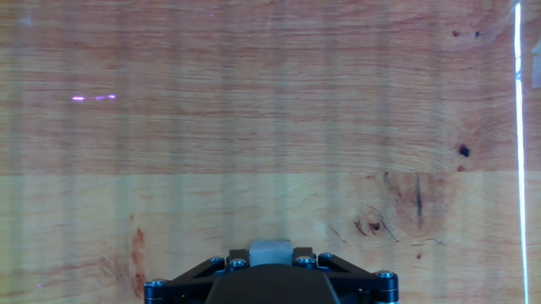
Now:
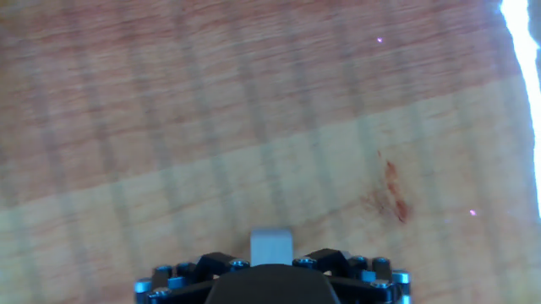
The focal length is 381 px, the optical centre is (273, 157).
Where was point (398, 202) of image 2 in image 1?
[137, 273]
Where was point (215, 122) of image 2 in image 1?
out of view
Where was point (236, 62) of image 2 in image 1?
[9, 88]
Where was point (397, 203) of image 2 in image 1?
[135, 274]
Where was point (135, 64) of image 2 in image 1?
out of view
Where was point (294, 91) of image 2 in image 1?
[59, 132]
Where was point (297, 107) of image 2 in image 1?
[59, 149]
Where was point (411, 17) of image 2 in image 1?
[198, 88]
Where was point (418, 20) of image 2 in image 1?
[204, 93]
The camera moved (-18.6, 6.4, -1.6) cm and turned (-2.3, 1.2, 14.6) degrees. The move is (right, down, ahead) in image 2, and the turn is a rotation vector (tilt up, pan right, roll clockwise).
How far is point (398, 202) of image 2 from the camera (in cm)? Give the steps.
In image 1: (137, 273)
Lens distortion: small
Corrected for the turn = (137, 273) rotated by (2.3, -1.2, -14.6) degrees = (161, 289)
Shift in x = 161 - 398 = -237 px
Pixels from centre = 161 - 273 = -112 px
Depth = (focal length * move right - pixels from centre * move ahead) / shift = (381 * (-18.6) - (-112) * (-1.6)) / (-237) = (-7086.6 - 179.2) / (-237) = -7265.8 / (-237) = 30.7 cm
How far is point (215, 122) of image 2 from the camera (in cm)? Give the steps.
In image 1: out of view, so can't triangulate
Depth ≈ 30.2 cm
